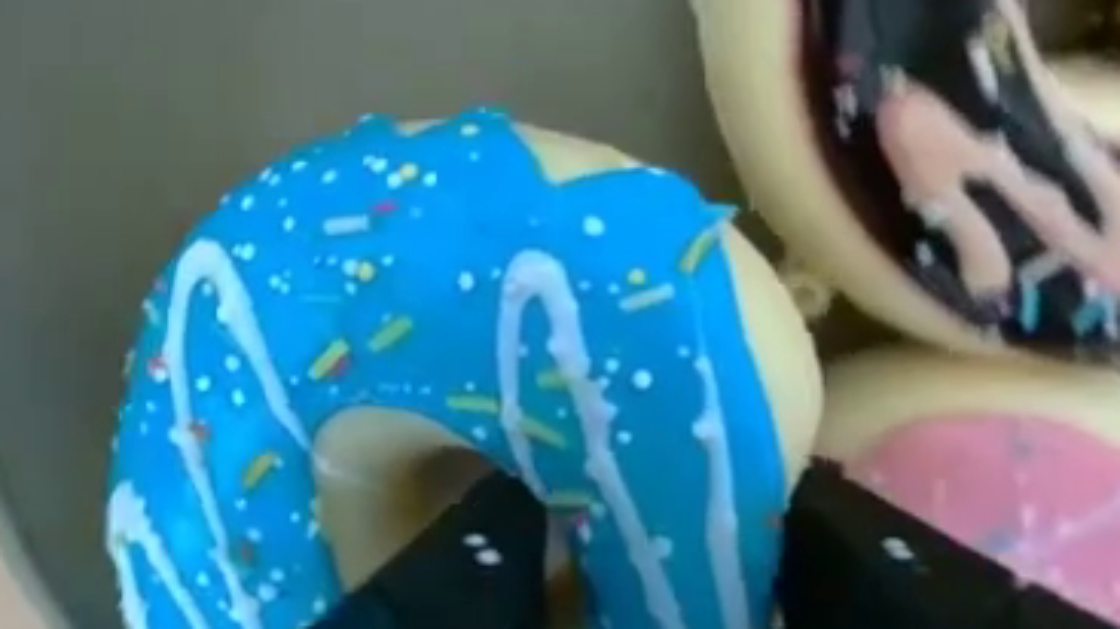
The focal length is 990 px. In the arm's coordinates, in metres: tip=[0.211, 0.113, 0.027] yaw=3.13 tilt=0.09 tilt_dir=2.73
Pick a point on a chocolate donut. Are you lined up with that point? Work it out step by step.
Chocolate donut: at (1081, 32)
Spot straight below the gripper: (656, 493)
Offset right in the image ≈ 0.054 m
Offset up in the image ≈ 0.047 m
Image right, in the arm's axes = (cos(yaw), sin(yaw)) = (cos(3.13), sin(3.13)) = (-1.000, 0.012)
Image up, in the arm's axes = (-sin(yaw), cos(yaw)) = (-0.012, -1.000)
Move = offset right × image right + offset up × image up = 0.054 × (-1.000, 0.012) + 0.047 × (-0.012, -1.000) = (-0.055, -0.046) m
New position = tip + move = (0.211, 0.113) + (-0.055, -0.046) = (0.156, 0.067) m
Distance to move = √((-0.055)² + (-0.046)²) = 0.072 m
Lined up (within 0.02 m)? 0.072 ≥ 0.02, so no
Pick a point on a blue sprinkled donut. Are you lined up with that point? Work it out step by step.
Blue sprinkled donut: at (468, 432)
Spot straight below the gripper: (656, 493)
Offset right in the image ≈ -0.020 m
Offset up in the image ≈ 0.016 m
Image right, in the arm's axes = (cos(yaw), sin(yaw)) = (cos(3.13), sin(3.13)) = (-1.000, 0.012)
Image up, in the arm's axes = (-sin(yaw), cos(yaw)) = (-0.012, -1.000)
Move = offset right × image right + offset up × image up = -0.020 × (-1.000, 0.012) + 0.016 × (-0.012, -1.000) = (0.020, -0.016) m
New position = tip + move = (0.211, 0.113) + (0.020, -0.016) = (0.231, 0.097) m
Distance to move = √(0.020² + (-0.016)²) = 0.026 m
Lined up (within 0.02 m)? 0.026 ≥ 0.02, so no
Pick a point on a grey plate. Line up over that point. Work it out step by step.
Grey plate: at (105, 108)
Spot straight below the gripper: (656, 493)
Offset right in the image ≈ -0.064 m
Offset up in the image ≈ 0.037 m
Image right, in the arm's axes = (cos(yaw), sin(yaw)) = (cos(3.13), sin(3.13)) = (-1.000, 0.012)
Image up, in the arm's axes = (-sin(yaw), cos(yaw)) = (-0.012, -1.000)
Move = offset right × image right + offset up × image up = -0.064 × (-1.000, 0.012) + 0.037 × (-0.012, -1.000) = (0.064, -0.038) m
New position = tip + move = (0.211, 0.113) + (0.064, -0.038) = (0.275, 0.075) m
Distance to move = √(0.064² + (-0.038)²) = 0.074 m
Lined up already (within 0.02 m)? 0.074 ≥ 0.02, so no
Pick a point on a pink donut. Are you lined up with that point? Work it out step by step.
Pink donut: at (1109, 548)
Spot straight below the gripper: (656, 493)
Offset right in the image ≈ 0.050 m
Offset up in the image ≈ -0.005 m
Image right, in the arm's axes = (cos(yaw), sin(yaw)) = (cos(3.13), sin(3.13)) = (-1.000, 0.012)
Image up, in the arm's axes = (-sin(yaw), cos(yaw)) = (-0.012, -1.000)
Move = offset right × image right + offset up × image up = 0.050 × (-1.000, 0.012) + (-0.005) × (-0.012, -1.000) = (-0.050, 0.006) m
New position = tip + move = (0.211, 0.113) + (-0.050, 0.006) = (0.161, 0.119) m
Distance to move = √((-0.050)² + 0.006²) = 0.050 m
Lined up (within 0.02 m)? 0.050 ≥ 0.02, so no
